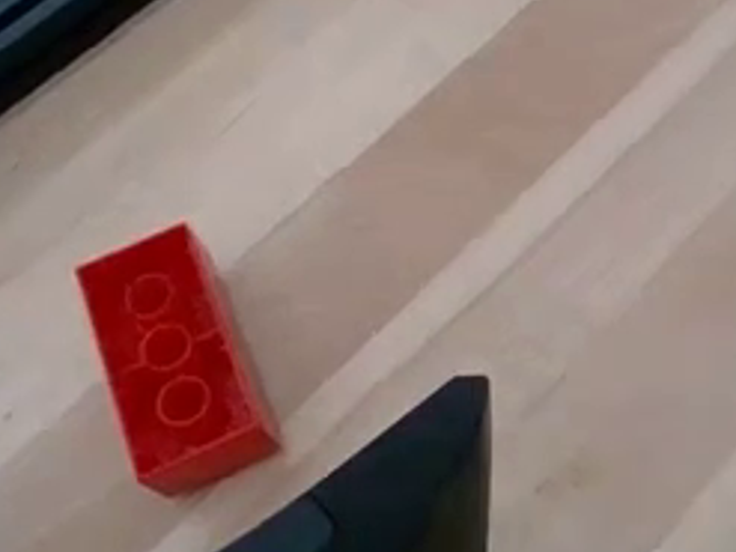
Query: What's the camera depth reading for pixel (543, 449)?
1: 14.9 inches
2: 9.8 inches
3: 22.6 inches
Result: 2: 9.8 inches
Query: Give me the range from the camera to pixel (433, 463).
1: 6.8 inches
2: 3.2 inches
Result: 2: 3.2 inches
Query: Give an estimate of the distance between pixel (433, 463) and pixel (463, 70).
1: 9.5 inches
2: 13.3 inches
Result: 1: 9.5 inches
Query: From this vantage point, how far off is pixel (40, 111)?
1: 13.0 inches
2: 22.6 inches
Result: 1: 13.0 inches
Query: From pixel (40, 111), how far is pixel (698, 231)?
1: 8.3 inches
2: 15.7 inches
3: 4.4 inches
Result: 1: 8.3 inches
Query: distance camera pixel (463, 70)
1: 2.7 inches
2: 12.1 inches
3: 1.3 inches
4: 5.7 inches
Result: 2: 12.1 inches
